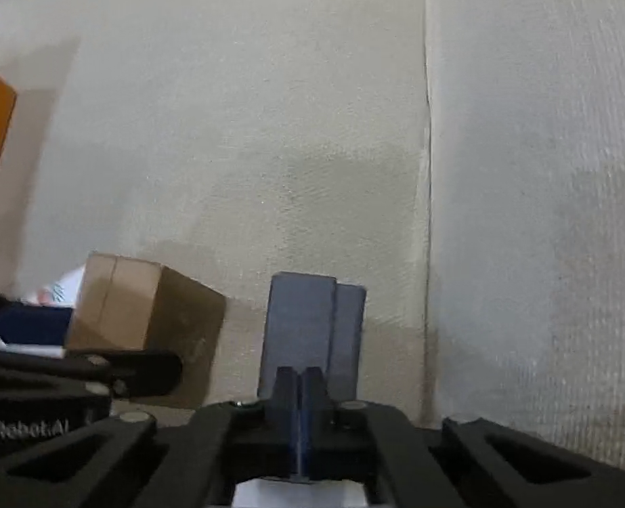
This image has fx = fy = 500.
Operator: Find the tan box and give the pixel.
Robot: column 140, row 310
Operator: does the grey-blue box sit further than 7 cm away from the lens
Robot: Yep.
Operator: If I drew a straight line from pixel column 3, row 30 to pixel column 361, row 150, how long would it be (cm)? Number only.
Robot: 39.5
